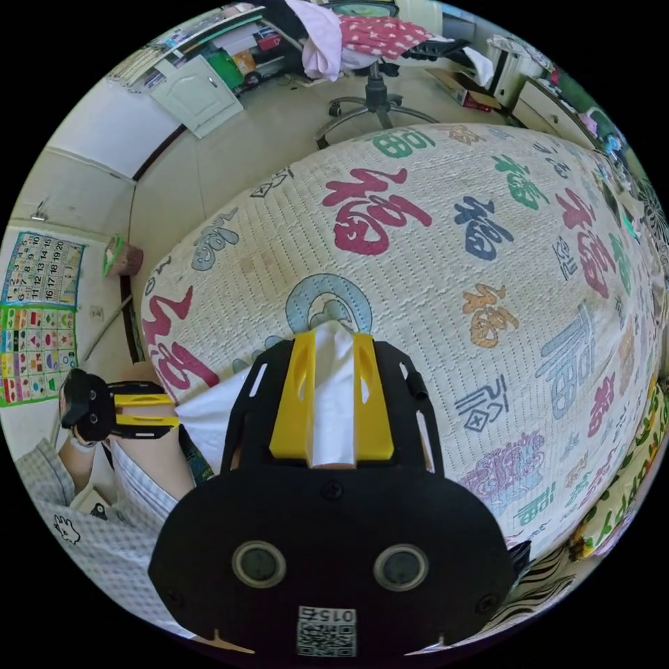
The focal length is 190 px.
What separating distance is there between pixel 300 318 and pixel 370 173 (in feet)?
0.618

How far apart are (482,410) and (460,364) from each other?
0.207 ft

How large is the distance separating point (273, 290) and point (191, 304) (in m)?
0.116

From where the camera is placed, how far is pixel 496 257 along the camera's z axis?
159 millimetres

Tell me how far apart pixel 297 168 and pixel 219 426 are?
0.349m

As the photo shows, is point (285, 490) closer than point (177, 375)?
Yes

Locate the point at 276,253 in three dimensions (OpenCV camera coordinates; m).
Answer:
(-0.063, -0.091, 0.192)

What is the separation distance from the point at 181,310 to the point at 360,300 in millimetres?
223

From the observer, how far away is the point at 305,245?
189 mm

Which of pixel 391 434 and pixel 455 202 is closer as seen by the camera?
pixel 391 434

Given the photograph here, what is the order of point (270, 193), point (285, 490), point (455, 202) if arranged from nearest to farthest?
point (285, 490), point (455, 202), point (270, 193)

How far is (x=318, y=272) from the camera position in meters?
0.189

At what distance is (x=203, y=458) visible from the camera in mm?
239

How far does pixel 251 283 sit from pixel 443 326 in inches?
8.00

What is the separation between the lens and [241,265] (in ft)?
0.643

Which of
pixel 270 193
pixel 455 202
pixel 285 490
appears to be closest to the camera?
pixel 285 490

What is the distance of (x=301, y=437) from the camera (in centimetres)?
6.2

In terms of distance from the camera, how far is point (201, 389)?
0.211 meters

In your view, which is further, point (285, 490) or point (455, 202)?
point (455, 202)

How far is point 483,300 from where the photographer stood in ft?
0.538

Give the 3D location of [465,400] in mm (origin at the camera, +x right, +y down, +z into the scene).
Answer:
(137, 65, 172)

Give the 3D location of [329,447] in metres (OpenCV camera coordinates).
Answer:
(-0.007, 0.124, 0.204)

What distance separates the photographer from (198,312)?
0.203 metres
